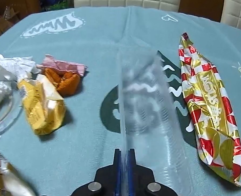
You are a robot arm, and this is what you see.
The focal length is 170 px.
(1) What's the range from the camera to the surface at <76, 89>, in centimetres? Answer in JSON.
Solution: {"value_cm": 19.6}
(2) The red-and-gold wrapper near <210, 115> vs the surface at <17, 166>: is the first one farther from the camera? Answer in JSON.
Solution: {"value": true}
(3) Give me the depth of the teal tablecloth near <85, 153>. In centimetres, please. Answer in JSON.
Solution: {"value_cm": 13.8}
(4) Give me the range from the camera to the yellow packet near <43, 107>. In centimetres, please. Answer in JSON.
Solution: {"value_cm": 15.1}
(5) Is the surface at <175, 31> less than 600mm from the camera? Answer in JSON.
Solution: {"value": true}
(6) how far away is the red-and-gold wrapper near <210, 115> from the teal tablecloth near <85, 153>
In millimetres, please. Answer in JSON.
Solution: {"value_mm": 127}
